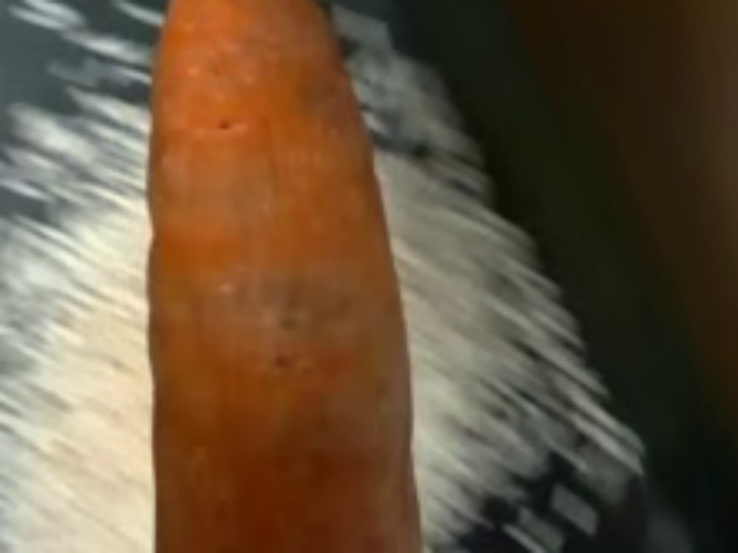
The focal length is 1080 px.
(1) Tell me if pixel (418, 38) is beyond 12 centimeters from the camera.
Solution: Yep.
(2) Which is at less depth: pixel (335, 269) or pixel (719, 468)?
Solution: Pixel (335, 269).
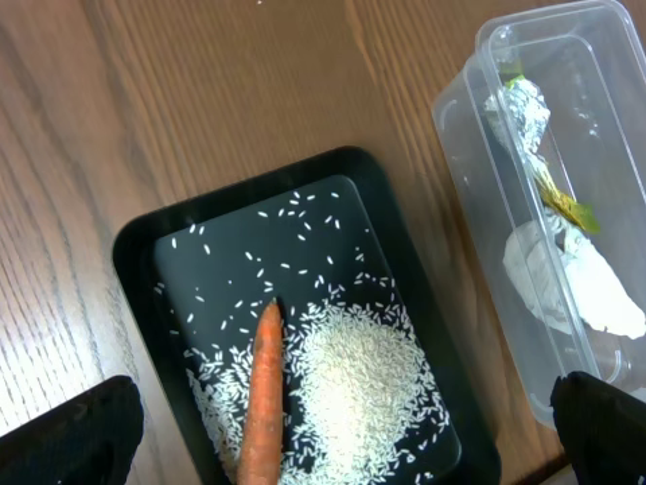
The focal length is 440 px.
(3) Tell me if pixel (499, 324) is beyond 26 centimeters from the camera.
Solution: Yep.
